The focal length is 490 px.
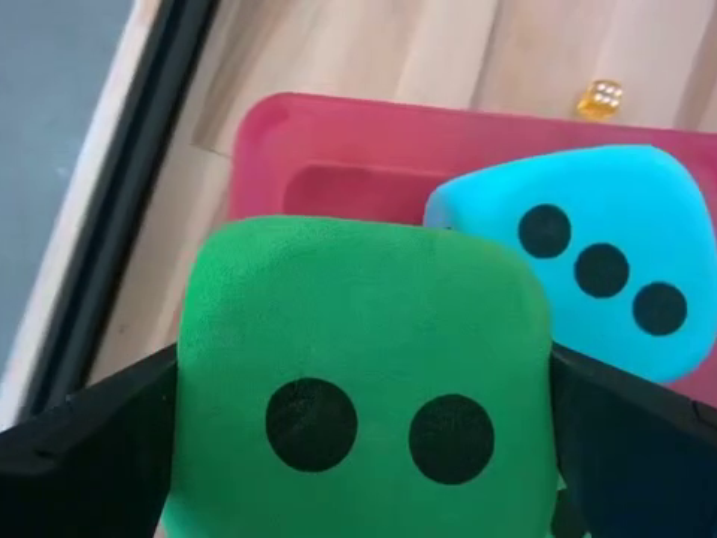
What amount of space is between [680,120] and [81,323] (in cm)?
30.2

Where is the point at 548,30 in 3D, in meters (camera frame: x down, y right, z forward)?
(-0.117, 0.093, 0.244)

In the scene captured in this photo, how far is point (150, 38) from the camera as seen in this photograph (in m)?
0.222

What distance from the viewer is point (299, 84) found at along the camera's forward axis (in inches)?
9.40

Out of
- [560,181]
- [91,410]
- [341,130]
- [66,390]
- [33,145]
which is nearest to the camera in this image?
[91,410]

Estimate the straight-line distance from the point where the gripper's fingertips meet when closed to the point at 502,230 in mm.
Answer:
72

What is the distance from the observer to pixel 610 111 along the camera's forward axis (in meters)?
0.238

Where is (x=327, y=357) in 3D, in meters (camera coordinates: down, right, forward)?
(0.017, -0.006, 0.090)

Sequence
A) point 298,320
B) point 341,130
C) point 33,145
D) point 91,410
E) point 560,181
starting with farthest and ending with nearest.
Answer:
point 33,145 > point 341,130 > point 560,181 > point 298,320 > point 91,410

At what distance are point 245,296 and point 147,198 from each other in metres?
0.170

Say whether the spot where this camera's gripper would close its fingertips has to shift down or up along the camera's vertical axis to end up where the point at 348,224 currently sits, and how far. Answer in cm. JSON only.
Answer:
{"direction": "up", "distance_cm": 2.9}

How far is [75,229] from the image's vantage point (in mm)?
219

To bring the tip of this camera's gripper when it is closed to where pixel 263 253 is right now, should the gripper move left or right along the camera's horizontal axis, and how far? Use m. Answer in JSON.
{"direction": "left", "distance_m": 0.019}

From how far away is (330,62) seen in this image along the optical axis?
0.785 ft

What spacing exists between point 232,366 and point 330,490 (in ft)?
0.095

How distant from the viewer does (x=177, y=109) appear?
233 millimetres

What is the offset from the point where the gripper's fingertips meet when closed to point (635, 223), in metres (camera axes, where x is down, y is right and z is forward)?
(-0.034, 0.085, 0.048)

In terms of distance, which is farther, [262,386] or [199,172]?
[199,172]

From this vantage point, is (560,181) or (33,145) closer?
(560,181)

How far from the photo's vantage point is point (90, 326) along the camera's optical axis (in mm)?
217

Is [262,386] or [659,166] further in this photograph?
[659,166]

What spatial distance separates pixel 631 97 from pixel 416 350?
0.717ft

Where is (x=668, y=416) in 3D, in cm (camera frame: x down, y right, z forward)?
(2.1, 4.4, 7.3)

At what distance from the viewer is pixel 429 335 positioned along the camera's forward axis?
0.093m

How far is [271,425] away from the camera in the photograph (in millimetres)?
87

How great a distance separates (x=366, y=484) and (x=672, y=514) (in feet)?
0.152

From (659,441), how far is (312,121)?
0.148 meters
